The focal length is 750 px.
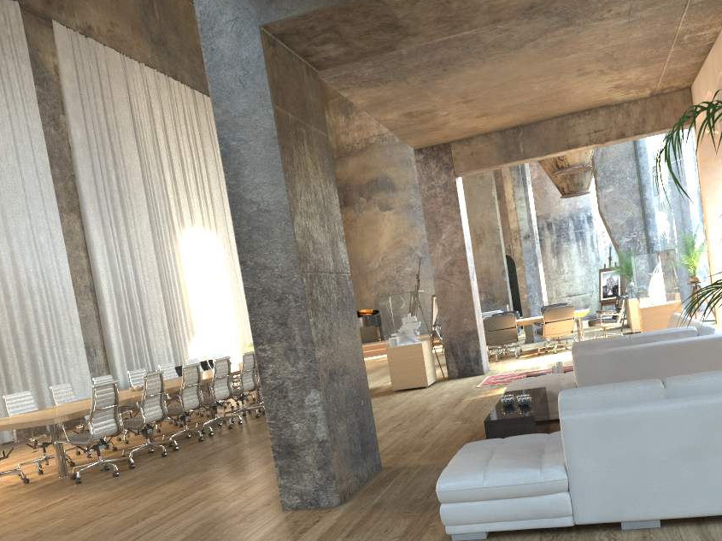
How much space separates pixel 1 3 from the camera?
15.8 meters

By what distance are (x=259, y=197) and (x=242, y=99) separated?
0.66 metres

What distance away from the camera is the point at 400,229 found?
87.7 feet

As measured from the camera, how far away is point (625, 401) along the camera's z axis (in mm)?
3747

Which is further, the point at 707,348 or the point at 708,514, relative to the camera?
the point at 707,348

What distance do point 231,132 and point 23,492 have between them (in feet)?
16.2

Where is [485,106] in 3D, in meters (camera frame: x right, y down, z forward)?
(1.72, -2.22, 10.75)

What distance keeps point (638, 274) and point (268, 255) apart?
178 feet

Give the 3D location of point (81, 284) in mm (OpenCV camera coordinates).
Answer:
(-6070, 310, 16494)

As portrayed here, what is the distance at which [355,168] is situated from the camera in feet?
89.6

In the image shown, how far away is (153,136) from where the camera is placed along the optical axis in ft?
66.8

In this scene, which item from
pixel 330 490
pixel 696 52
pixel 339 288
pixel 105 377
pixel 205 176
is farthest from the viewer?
pixel 205 176

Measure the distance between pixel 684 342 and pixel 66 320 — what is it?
41.4 feet

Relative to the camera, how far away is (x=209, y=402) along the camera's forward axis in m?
10.5

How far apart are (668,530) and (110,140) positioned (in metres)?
17.2

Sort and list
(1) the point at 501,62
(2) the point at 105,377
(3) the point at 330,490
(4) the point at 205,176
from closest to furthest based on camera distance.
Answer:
(3) the point at 330,490 → (1) the point at 501,62 → (2) the point at 105,377 → (4) the point at 205,176

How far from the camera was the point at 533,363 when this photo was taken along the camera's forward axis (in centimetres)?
1299

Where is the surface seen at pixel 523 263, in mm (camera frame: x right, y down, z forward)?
(3903, -150, 18243)

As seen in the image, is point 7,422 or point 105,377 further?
point 105,377

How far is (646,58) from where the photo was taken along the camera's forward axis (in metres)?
9.72

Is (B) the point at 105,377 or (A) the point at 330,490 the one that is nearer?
(A) the point at 330,490

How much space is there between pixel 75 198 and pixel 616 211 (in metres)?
12.3

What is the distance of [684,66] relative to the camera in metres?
10.4
